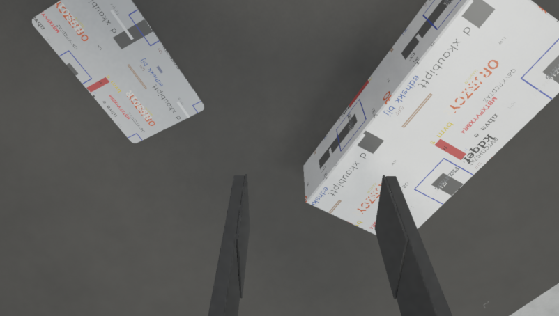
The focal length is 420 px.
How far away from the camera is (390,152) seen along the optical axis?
0.726ft

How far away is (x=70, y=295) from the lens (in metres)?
0.346

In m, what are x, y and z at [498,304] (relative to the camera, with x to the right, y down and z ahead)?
(0.180, 0.121, 0.347)

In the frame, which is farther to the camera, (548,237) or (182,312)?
(182,312)

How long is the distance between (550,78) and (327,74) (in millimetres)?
108

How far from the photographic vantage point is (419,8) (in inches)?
8.58

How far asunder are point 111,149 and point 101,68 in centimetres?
5.5

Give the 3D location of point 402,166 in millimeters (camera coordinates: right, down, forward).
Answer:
(66, 5, 226)

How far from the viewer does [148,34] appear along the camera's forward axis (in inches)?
8.90

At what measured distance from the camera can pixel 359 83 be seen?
0.241 meters

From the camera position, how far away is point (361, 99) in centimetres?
23.5

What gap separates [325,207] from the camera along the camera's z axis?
0.242 meters

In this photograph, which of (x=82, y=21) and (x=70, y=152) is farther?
(x=70, y=152)

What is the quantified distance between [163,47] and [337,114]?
105 mm

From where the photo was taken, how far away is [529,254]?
315mm

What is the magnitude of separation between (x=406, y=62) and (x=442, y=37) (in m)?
0.022
